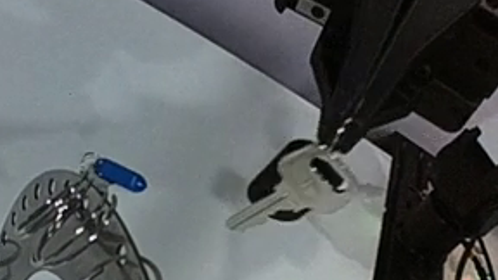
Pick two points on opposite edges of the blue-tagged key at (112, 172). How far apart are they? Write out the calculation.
Actual span: about 4.8 cm
Edges: (94, 163), (143, 188)
Span in pixels = sqrt((143 - 94)^2 + (188 - 163)^2) = 55 px
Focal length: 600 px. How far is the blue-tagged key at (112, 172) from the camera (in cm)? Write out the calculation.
Depth = focal length * actual span / span in pixels = 600 * 4.8 / 55 = 52.4 cm
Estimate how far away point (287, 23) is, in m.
0.74
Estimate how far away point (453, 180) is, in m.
0.52
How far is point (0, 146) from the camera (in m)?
0.49
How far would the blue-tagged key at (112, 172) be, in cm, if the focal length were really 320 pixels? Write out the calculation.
Depth = focal length * actual span / span in pixels = 320 * 4.8 / 55 = 27.9 cm
